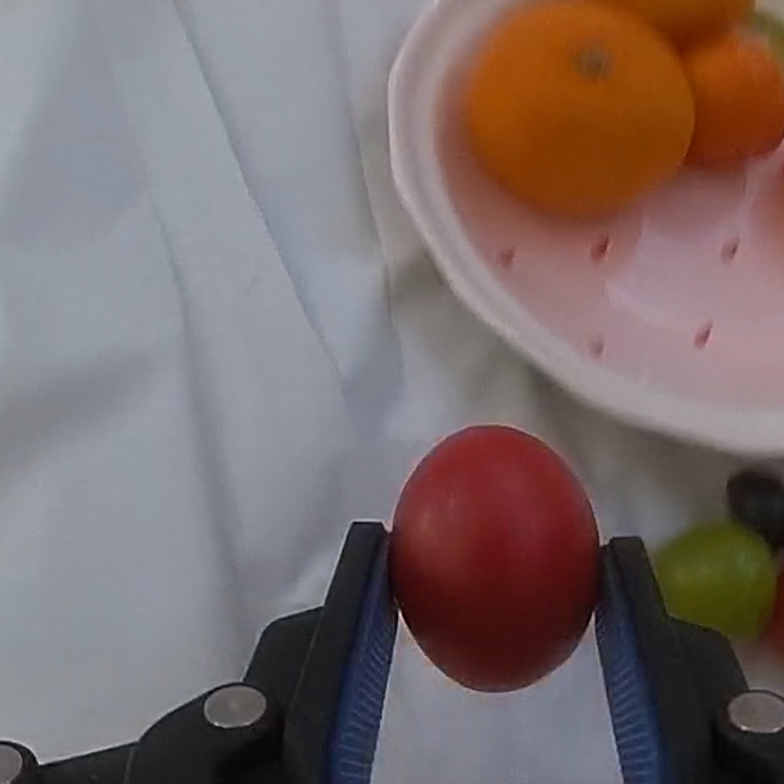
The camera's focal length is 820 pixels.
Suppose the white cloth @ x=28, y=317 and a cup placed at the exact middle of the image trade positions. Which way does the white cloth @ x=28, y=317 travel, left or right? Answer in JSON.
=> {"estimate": "right"}
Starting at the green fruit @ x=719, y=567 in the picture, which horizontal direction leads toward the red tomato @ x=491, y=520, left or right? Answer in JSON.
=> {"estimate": "left"}
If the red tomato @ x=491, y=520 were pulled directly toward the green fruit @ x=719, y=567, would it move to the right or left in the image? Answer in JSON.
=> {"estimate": "right"}
